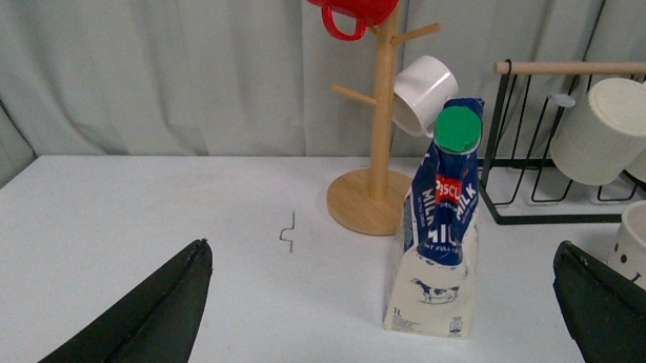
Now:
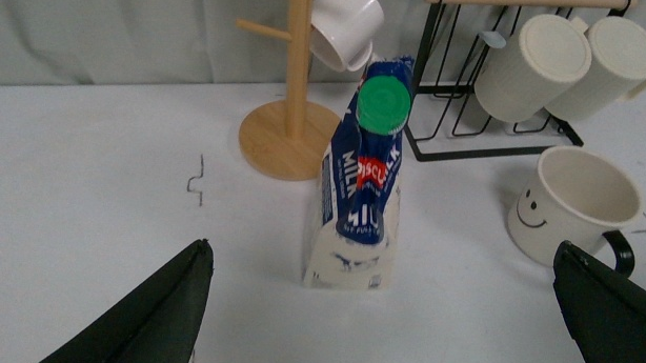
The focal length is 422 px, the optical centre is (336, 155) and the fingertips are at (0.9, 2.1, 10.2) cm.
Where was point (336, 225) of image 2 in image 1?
[416, 249]
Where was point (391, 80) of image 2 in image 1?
[464, 109]
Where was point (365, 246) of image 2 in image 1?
[445, 268]
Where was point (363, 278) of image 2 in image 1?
[444, 317]
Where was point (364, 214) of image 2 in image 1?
[443, 233]
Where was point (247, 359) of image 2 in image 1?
out of view
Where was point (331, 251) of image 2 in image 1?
[412, 278]
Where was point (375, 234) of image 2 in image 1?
[453, 252]
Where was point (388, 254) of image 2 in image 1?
[468, 287]
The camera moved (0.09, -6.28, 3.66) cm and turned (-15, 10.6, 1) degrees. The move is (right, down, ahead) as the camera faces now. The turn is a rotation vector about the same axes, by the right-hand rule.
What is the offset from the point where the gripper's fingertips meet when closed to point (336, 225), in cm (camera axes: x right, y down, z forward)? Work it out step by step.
In image 1: (416, 249)
Lens distortion: small
Corrected for the turn = (416, 249) rotated by (15, -10.6, -1) degrees = (336, 135)
Parallax in y = 135 − 225 = -90 px
Pixels from centre = 135 − 155 = -20 px
Depth = (focal length × move down − pixels from centre × move ahead) ÷ parallax = (422 × (-6.28) − (-20) × 3.66) ÷ (-90) = (-2650.16 − (-73.2)) ÷ (-90) = -2576.96 ÷ (-90) = 28.6 cm
Right of the camera = (x − centre x) × depth ÷ focal length = (336 − 336) × 28.6 ÷ 422 = 0.0 cm
Down from the camera = (y − centre y) × depth ÷ focal length = (225 − 155) × 28.6 ÷ 422 = 4.7 cm
From the fingertips = (right, down, depth) − fingertips = (0.0, 4.7, 28.6) − (0.9, 2.1, 10.2) = (-0.9, 2.6, 18.4) cm
Would the fingertips close on that exact spot? no
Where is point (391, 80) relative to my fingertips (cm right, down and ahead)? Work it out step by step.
In image 1: (464, 109)
Lens distortion: small
Corrected for the turn = (464, 109) rotated by (15, -10.6, -1) degrees = (386, -7)
Parallax in y = -7 − 80 = -87 px
Pixels from centre = -7 − 155 = -162 px
Depth = (focal length × move down − pixels from centre × move ahead) ÷ parallax = (422 × (-6.28) − (-162) × 3.66) ÷ (-87) = (-2650.16 − (-592.92)) ÷ (-87) = -2057.24 ÷ (-87) = 23.6 cm
Right of the camera = (x − centre x) × depth ÷ focal length = (391 − 336) × 23.6 ÷ 422 = 3.1 cm
Down from the camera = (y − centre y) × depth ÷ focal length = (80 − 155) × 23.6 ÷ 422 = -4.2 cm
From the fingertips = (right, down, depth) − fingertips = (3.1, -4.2, 23.6) − (0.9, 2.1, 10.2) = (2.2, -6.3, 13.4) cm
Would the fingertips close on that exact spot? no
